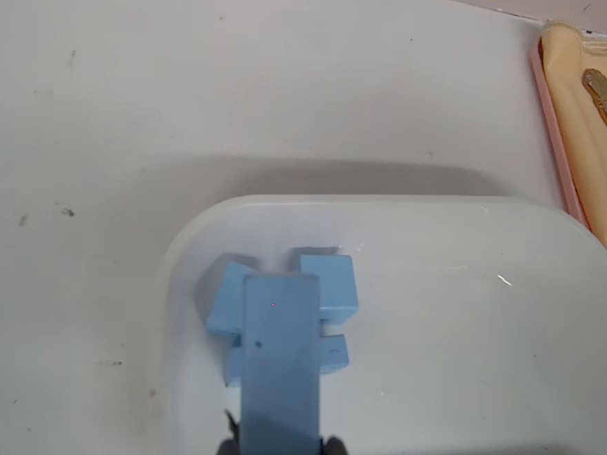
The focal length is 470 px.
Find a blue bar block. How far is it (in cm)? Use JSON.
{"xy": [278, 393], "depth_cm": 8.2}
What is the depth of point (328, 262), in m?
0.257
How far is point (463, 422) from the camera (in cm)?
26.3
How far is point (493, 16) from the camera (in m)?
0.439
